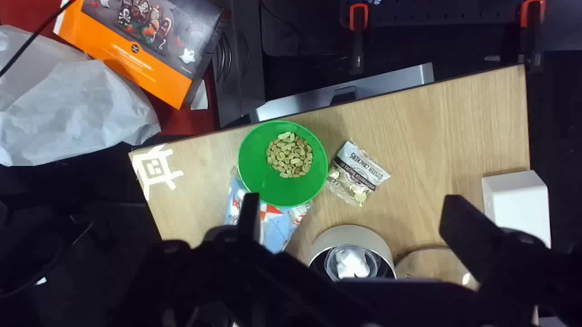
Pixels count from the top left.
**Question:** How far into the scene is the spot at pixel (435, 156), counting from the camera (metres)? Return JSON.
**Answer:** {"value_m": 0.585}

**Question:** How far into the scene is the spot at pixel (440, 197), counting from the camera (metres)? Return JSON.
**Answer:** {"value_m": 0.606}

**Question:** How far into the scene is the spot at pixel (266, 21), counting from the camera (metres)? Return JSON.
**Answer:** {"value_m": 0.594}

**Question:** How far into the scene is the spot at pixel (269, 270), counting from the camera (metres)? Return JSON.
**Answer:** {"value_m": 0.091}

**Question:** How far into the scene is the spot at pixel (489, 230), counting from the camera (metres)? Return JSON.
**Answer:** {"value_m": 0.127}

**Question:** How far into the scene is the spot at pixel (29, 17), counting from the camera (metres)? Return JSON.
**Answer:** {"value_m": 0.792}

